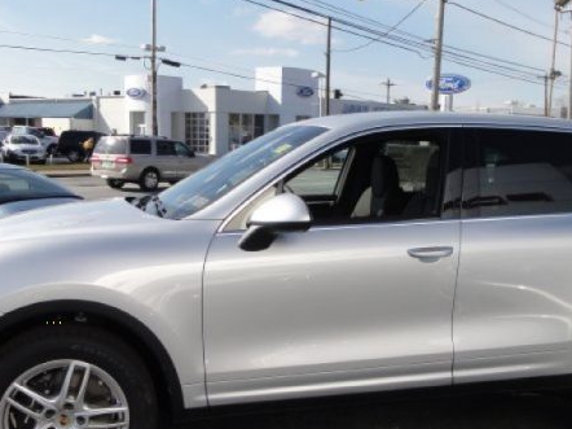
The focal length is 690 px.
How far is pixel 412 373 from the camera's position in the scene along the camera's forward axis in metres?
3.29

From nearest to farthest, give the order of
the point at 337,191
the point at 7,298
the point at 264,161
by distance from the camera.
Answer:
the point at 7,298
the point at 264,161
the point at 337,191

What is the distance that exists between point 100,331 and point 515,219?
6.88 feet

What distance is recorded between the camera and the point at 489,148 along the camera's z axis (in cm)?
362

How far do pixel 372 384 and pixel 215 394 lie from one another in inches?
29.4

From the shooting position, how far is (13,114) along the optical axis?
71.0m

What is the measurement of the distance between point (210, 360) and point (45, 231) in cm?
95

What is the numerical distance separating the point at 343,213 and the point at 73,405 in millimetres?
1755

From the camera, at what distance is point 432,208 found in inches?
136

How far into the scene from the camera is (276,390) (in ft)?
10.3

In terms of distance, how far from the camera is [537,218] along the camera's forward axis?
351 cm

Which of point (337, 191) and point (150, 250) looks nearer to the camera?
point (150, 250)

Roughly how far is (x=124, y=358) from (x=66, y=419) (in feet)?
1.23

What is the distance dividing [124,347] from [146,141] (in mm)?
22574

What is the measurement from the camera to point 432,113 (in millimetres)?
3711

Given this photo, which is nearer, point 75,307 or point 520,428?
point 75,307

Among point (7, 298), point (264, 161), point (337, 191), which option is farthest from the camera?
point (337, 191)

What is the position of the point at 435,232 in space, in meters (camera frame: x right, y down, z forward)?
(0.73, 0.09, 3.34)

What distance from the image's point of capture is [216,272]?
3052 millimetres

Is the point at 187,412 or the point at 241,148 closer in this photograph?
the point at 187,412

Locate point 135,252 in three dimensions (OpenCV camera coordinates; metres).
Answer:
(-0.66, 0.17, 3.05)

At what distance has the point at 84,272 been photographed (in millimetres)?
2977

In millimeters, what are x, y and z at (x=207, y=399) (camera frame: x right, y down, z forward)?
(-357, 847, 3108)
